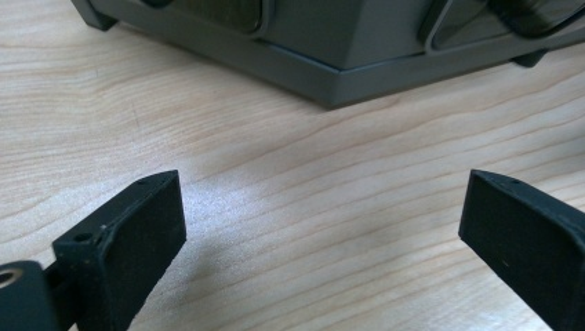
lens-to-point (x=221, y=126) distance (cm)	17
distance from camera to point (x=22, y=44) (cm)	19
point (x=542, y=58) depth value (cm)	21
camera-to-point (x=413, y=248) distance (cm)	14
